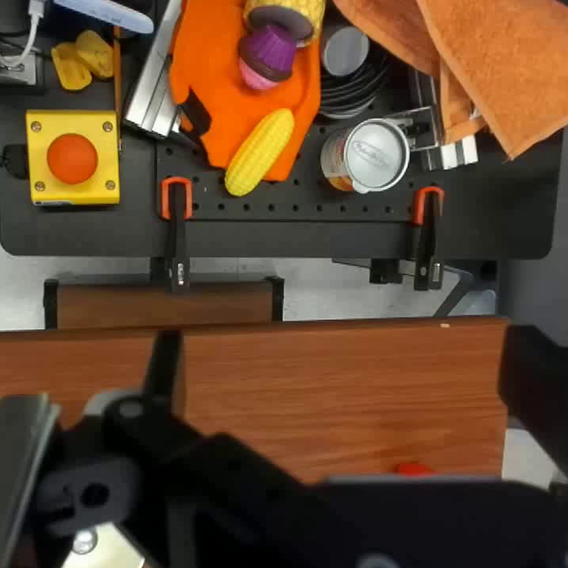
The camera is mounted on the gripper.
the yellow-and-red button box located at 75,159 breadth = 7.6 cm
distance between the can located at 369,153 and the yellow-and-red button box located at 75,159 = 26.2 cm
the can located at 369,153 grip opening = 8.5 cm
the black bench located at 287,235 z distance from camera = 59.8 cm
